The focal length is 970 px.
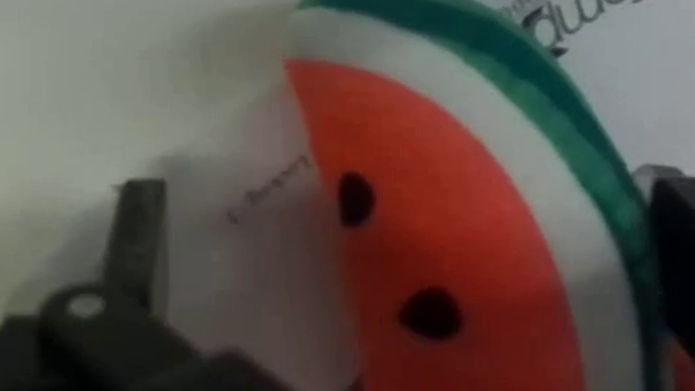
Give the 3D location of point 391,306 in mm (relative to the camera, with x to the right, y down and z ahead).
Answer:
(7, 18, 163)

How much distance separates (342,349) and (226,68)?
0.059 meters

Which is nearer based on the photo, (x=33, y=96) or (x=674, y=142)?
(x=33, y=96)

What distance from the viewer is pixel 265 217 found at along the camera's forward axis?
183 millimetres

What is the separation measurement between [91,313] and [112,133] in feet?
0.204

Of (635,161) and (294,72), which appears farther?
(635,161)

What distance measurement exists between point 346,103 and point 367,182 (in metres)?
0.013

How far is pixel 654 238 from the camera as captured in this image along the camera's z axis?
162 mm

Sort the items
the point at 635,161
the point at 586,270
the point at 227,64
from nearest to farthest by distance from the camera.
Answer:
the point at 586,270
the point at 227,64
the point at 635,161

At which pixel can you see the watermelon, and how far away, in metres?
(476, 184), 0.151 metres

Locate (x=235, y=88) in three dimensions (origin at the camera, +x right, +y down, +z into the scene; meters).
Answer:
(-0.020, -0.019, 0.175)

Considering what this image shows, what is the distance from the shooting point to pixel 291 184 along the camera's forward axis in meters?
0.183

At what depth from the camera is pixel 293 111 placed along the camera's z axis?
0.180 meters

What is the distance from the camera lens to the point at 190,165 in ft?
0.577

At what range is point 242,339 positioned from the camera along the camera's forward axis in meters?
0.187

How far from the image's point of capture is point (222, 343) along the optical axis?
18.6cm

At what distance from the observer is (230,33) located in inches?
6.81
